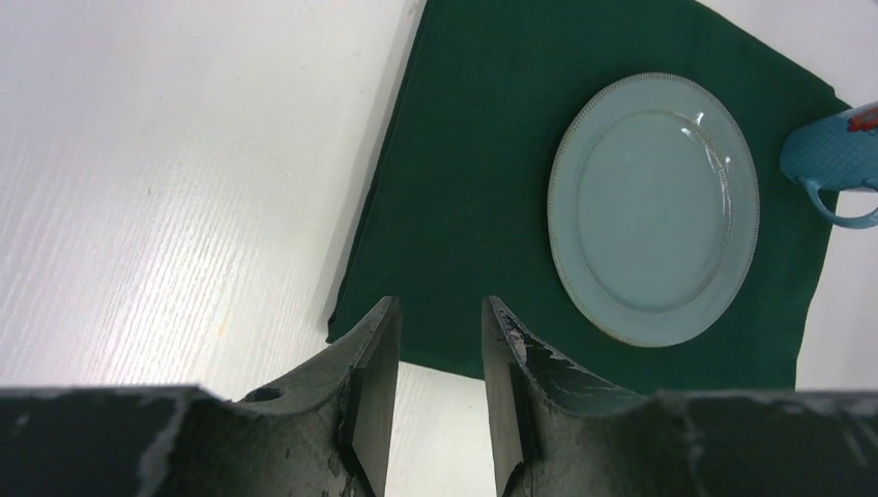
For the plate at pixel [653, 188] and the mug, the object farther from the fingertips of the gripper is the mug.
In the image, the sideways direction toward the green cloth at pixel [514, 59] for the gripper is right.
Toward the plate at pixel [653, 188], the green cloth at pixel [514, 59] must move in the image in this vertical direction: down.
